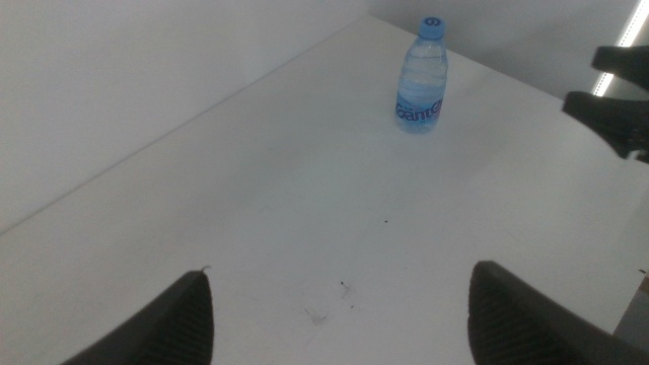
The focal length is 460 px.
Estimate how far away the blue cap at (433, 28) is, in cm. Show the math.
Physical span ≈ 3.1 cm
Opposite edges: (419, 28), (444, 28)
Span in pixels = 444 - 419 = 25 px
Depth = focal length × physical span / span in pixels = 460 × 3.1 / 25 = 57.0 cm
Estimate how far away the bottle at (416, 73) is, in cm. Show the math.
Physical span ≈ 6.1 cm
Opposite edges: (400, 71), (445, 78)
Span in pixels = √((445 - 400)² + (78 - 71)²) = 46 px
Depth = focal length × physical span / span in pixels = 460 × 6.1 / 46 = 61.0 cm
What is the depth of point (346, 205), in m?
0.595
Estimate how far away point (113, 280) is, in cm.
53.4
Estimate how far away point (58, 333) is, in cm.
49.6
